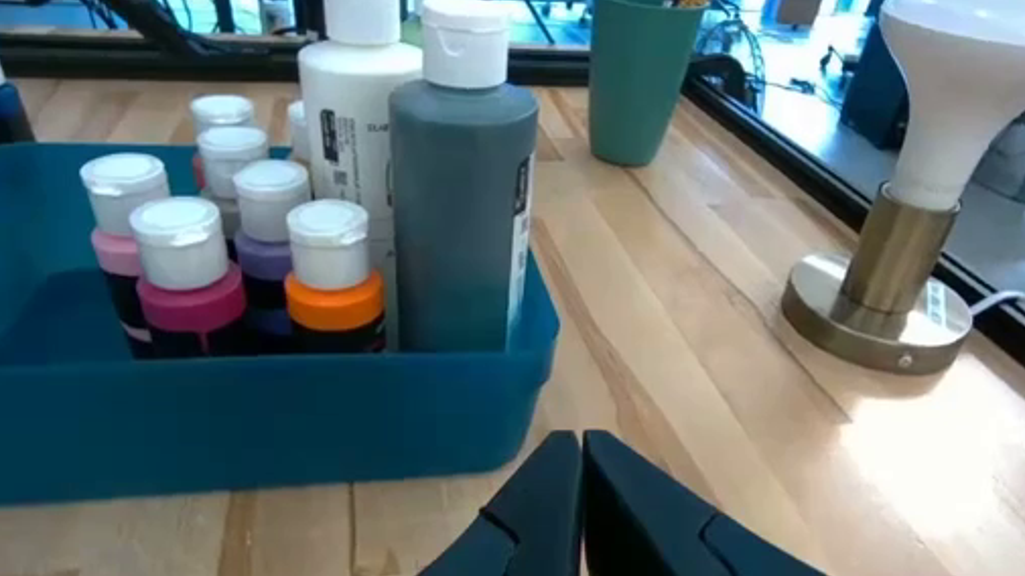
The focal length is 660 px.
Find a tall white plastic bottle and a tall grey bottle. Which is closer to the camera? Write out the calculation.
Tall white plastic bottle: at (360, 63), depth ≈ 23.3 cm
Tall grey bottle: at (463, 116), depth ≈ 20.3 cm
Comparison: 20.3 < 23.3
Closer: tall grey bottle
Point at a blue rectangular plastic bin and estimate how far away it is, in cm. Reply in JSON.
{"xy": [31, 418], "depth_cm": 20.8}
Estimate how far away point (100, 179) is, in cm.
22.9
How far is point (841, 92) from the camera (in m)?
3.91
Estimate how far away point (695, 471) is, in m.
0.28
